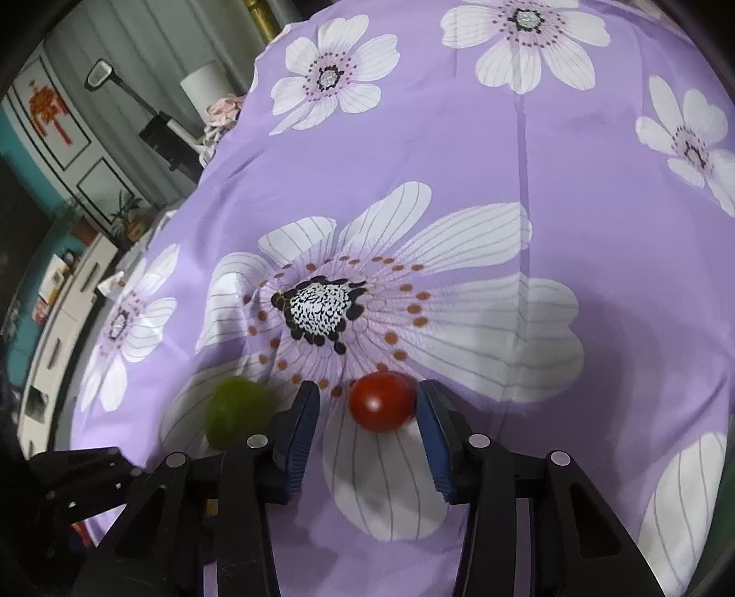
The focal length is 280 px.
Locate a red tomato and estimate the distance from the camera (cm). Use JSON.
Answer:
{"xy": [380, 402], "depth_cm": 10.8}

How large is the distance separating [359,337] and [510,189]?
0.15 metres

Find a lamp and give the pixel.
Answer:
(202, 87)

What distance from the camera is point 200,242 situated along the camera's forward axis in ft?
0.81

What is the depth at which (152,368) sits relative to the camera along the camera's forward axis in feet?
0.61

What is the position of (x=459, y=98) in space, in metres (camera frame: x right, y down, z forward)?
(0.110, -0.255, 0.250)

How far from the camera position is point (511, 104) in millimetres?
219

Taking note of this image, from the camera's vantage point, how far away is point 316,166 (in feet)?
0.85

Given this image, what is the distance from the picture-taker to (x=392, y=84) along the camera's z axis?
29.3 centimetres

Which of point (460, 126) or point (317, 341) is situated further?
point (460, 126)

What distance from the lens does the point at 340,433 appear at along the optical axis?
0.404 feet

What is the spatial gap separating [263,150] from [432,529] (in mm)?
439

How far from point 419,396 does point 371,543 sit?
0.07 m

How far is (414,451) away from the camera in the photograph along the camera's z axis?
0.354 feet

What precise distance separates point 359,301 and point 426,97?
1.032 feet

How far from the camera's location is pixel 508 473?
60mm

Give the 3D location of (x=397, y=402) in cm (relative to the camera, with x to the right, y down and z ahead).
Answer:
(1.2, 3.5, 10.8)

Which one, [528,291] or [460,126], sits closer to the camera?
[528,291]
